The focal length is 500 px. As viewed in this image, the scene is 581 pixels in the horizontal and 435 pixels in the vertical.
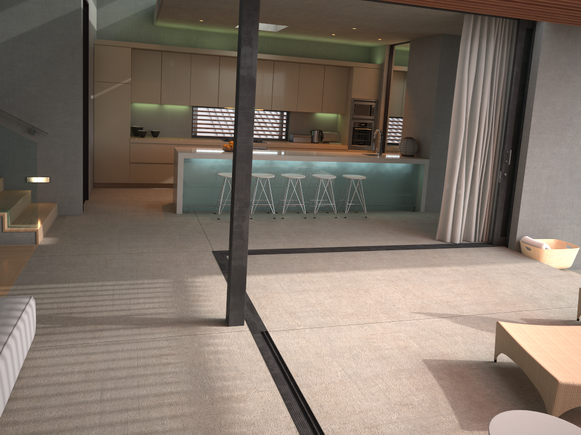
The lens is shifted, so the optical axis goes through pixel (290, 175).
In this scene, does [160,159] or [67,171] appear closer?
[67,171]

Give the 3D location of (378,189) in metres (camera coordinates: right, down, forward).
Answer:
(1.47, 0.23, 8.39)

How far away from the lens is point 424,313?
4317 mm

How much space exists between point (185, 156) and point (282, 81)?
3.30 m

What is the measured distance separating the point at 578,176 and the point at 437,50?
296 centimetres

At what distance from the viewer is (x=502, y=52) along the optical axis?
645 cm

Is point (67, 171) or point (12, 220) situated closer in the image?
point (12, 220)

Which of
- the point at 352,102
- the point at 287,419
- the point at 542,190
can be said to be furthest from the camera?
the point at 352,102

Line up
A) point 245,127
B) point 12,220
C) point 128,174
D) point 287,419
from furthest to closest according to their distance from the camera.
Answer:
point 128,174 → point 12,220 → point 245,127 → point 287,419

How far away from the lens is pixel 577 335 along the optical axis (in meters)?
3.41

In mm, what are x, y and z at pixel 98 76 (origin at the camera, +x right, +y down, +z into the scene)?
(-3290, -1694, 8589)

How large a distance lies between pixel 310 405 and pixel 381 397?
1.49ft

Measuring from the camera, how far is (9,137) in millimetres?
5327

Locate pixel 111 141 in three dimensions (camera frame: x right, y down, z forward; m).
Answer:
(-3.15, -0.59, 8.81)

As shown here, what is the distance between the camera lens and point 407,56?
1089cm

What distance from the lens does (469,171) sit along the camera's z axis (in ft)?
21.4

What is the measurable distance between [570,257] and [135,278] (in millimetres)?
5162

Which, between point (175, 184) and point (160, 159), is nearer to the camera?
point (175, 184)

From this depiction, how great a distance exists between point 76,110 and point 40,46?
2.97 ft

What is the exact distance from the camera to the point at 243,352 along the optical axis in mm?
3424

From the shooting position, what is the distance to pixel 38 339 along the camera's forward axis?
3434 millimetres

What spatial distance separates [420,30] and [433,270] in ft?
13.7

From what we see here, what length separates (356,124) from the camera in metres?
10.1
